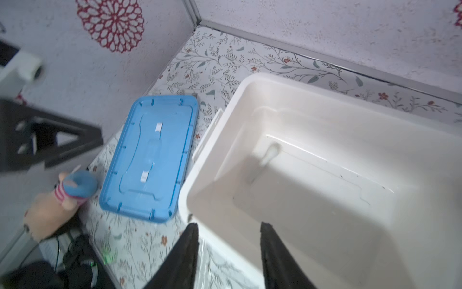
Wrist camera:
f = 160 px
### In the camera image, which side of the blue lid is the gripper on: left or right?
right

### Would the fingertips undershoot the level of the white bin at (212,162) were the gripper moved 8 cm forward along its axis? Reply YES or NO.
YES

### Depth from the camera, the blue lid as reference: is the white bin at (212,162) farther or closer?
closer

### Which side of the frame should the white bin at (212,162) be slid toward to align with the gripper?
right

